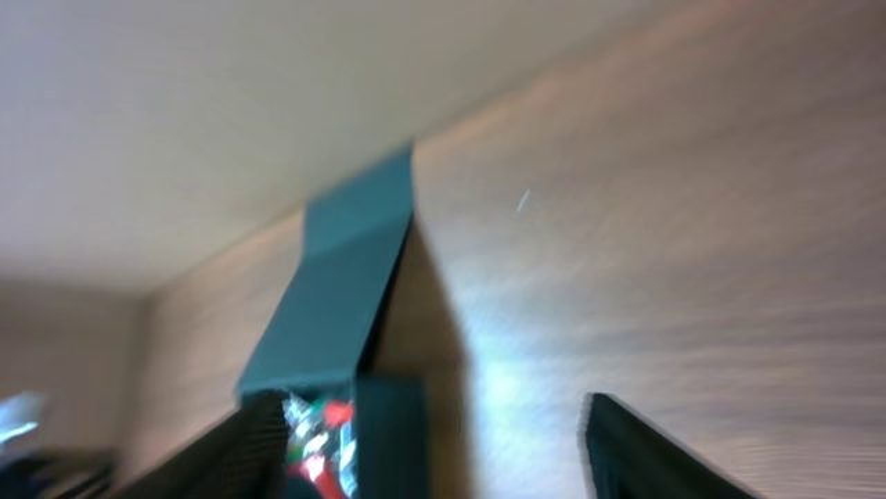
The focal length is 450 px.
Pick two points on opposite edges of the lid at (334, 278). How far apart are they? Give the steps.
Physical size ≈ 25.6 cm
Opposite edges: (293, 386), (381, 161)
Apparent size = sqrt((381 - 293)^2 + (386 - 161)^2) = 242 px
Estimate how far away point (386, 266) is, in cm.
42.0
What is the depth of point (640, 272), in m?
0.301
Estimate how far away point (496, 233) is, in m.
0.386
